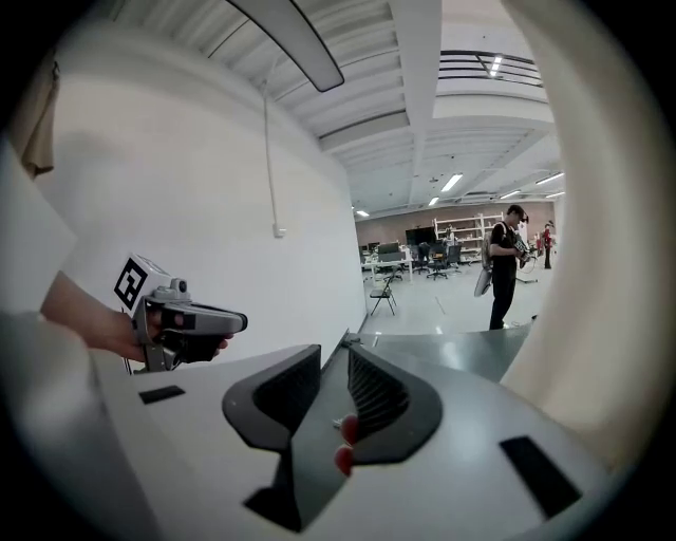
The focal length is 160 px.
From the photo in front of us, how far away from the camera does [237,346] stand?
69.6cm

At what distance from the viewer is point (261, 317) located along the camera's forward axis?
87.4 centimetres

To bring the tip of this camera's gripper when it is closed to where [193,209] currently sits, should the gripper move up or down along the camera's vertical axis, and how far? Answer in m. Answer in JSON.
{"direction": "up", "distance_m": 0.319}

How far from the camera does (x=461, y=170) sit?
2863mm

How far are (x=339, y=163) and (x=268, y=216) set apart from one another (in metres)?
2.102

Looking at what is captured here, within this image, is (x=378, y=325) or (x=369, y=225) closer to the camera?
(x=378, y=325)

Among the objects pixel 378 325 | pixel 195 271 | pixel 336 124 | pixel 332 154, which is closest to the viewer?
pixel 195 271

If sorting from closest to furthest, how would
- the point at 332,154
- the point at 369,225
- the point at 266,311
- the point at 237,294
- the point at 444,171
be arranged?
the point at 237,294
the point at 266,311
the point at 332,154
the point at 444,171
the point at 369,225

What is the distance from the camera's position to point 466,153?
2.141 meters

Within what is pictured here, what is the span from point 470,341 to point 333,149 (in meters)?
2.786

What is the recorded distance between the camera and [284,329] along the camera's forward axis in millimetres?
1037

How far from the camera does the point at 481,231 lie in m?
4.749

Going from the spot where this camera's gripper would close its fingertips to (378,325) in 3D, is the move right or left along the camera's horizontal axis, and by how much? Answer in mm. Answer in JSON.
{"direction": "right", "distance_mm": 721}

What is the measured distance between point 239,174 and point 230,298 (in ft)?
2.330

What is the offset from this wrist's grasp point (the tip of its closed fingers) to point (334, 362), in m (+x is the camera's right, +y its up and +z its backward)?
(-0.029, -0.945, -1.442)

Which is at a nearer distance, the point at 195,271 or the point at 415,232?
the point at 195,271

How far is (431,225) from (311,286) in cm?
530.8

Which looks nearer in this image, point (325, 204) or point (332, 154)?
point (325, 204)

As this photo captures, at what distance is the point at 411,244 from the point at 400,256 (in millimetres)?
1342

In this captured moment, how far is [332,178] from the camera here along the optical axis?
208.0 cm

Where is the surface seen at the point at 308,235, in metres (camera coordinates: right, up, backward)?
(-0.264, 0.308, -1.437)

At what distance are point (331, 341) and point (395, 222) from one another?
15.170ft

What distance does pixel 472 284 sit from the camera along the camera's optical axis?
3559 millimetres

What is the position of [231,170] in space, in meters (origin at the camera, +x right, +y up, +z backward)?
(-0.603, 0.559, -0.730)

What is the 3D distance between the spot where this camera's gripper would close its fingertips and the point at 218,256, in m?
0.807

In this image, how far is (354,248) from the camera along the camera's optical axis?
264.7 centimetres

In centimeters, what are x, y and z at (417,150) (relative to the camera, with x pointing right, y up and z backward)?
(122.4, 180.9, -197.2)
